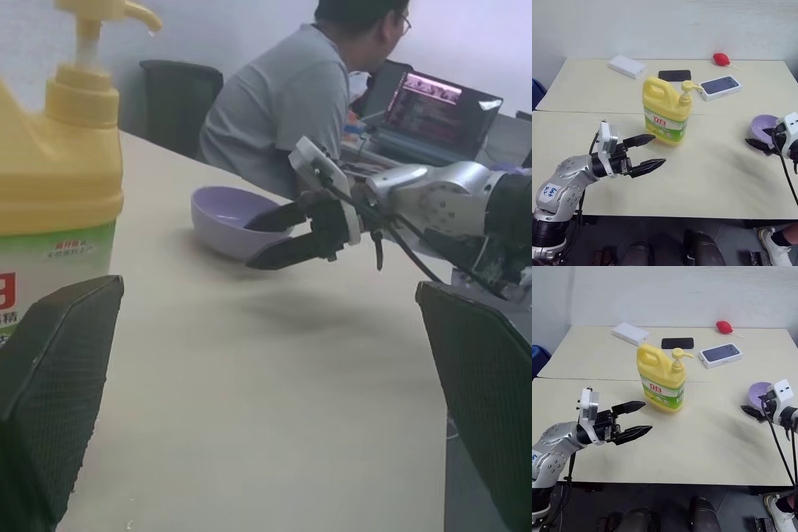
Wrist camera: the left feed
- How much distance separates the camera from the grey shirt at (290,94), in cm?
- 96.6 centimeters
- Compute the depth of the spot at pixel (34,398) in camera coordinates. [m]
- 0.059 meters
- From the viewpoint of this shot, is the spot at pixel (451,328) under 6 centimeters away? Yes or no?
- no
